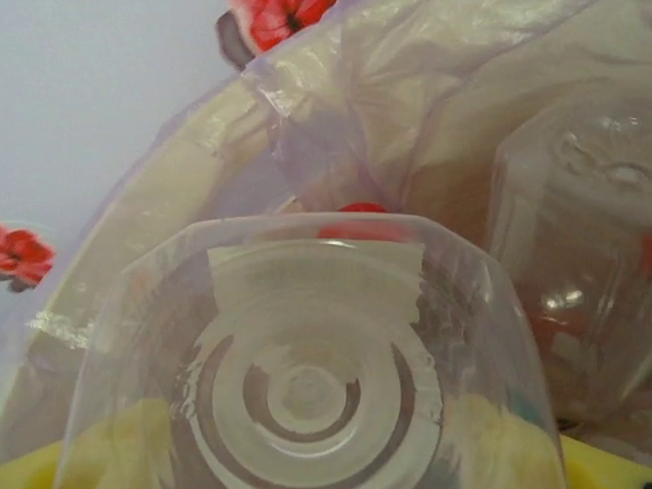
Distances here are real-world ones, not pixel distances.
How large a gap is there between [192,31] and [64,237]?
0.238m

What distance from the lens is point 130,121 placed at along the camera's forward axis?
356 millimetres

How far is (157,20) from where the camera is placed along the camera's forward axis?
0.986ft

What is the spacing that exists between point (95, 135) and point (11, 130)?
56 mm

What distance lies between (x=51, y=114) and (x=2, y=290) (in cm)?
24.3

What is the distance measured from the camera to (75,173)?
1.275 ft

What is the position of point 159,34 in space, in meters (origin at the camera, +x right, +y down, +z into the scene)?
(-0.101, -0.128, 0.307)

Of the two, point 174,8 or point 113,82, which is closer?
point 174,8

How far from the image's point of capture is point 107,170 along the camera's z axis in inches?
15.38

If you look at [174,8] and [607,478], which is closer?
[607,478]

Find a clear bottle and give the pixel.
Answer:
(307, 402)

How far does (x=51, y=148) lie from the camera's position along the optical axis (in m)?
0.366

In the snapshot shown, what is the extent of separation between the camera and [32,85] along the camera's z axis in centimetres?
32.2

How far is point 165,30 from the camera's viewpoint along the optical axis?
1.004 feet

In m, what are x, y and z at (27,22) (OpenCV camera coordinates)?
(-0.174, -0.130, 0.288)

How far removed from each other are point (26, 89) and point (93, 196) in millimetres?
108

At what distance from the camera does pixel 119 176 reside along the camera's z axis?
398mm
